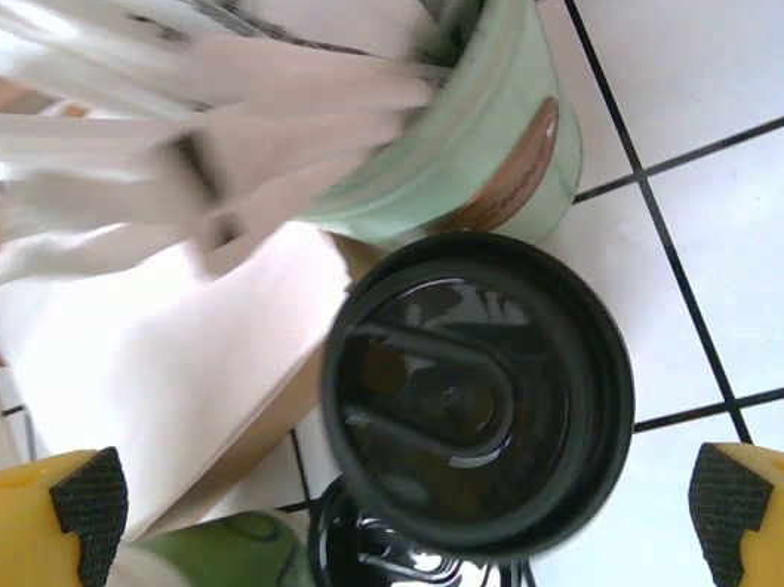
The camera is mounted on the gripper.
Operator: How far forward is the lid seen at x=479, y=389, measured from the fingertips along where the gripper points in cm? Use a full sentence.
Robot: Along the gripper's pointing direction, the lid seen at x=479, y=389 lies ahead of the fingertips by 5.1 cm.
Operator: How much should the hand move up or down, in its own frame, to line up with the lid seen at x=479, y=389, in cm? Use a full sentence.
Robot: For the arm to point straight at the lid seen at x=479, y=389, its up/down shift in the gripper's frame is 2.3 cm down.
